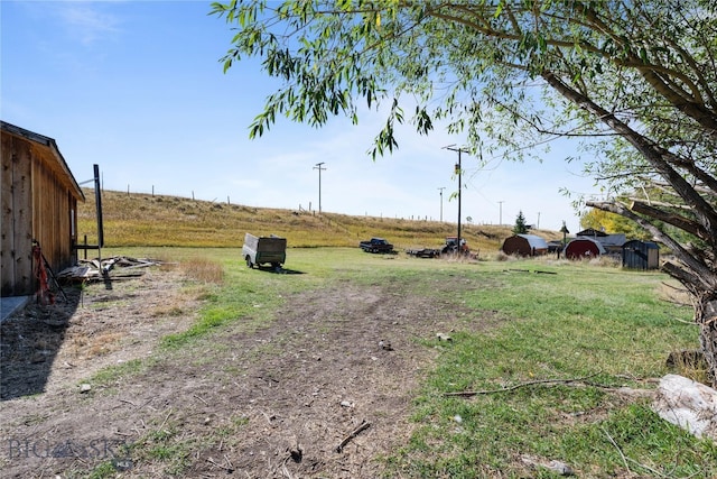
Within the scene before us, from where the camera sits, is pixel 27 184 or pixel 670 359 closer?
pixel 670 359

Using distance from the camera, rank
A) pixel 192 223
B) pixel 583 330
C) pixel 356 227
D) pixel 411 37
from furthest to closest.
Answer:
pixel 356 227, pixel 192 223, pixel 583 330, pixel 411 37

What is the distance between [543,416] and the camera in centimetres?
407

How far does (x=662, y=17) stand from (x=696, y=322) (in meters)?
3.29

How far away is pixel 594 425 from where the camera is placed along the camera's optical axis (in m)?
3.86

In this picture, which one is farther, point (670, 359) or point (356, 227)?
point (356, 227)

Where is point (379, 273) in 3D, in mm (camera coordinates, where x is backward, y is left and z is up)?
(-18578, -953, -1545)

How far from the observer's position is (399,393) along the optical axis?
15.5 ft

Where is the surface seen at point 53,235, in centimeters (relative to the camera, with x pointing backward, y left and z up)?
(-1228, 928, 14)

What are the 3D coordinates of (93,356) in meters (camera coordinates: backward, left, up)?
(-5.85, 3.84, -1.69)

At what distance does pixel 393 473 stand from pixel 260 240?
16292 mm

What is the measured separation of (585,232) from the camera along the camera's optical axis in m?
50.2

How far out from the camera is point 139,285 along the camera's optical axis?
40.6 ft

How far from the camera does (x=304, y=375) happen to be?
206 inches

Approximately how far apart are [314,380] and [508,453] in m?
2.46

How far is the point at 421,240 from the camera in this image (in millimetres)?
68625

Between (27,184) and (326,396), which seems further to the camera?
(27,184)

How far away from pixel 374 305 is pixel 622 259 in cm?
2786

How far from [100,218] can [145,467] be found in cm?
1334

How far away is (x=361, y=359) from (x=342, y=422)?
200 cm

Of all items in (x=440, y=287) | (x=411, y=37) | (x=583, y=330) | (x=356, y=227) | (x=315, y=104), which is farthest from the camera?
(x=356, y=227)

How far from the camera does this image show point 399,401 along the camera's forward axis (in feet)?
14.7

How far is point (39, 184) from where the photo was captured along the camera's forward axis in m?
10.3
